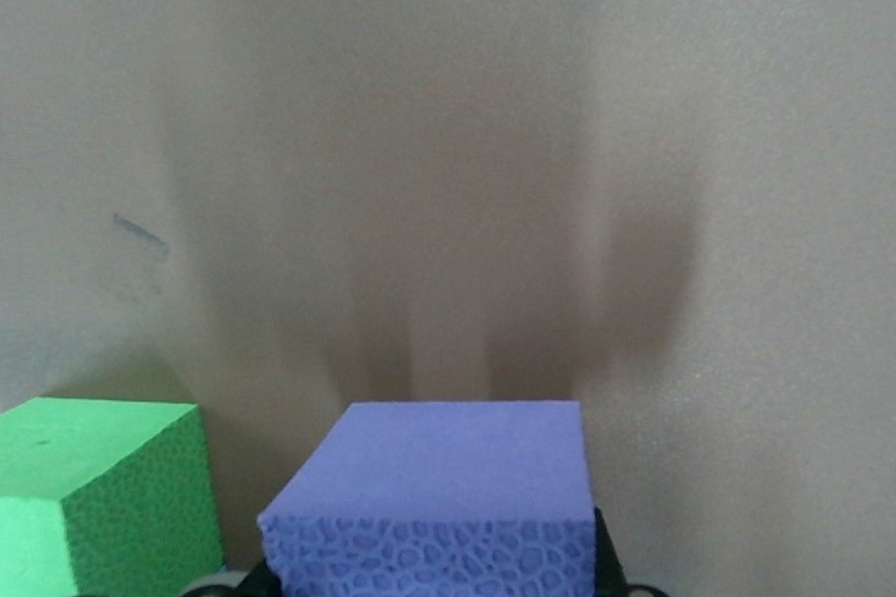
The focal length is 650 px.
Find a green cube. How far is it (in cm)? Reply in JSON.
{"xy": [81, 496], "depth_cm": 16.1}
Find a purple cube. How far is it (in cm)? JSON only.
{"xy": [429, 542], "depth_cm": 11.5}
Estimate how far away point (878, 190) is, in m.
0.163
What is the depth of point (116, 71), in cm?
18.5
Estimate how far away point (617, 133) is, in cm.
16.9
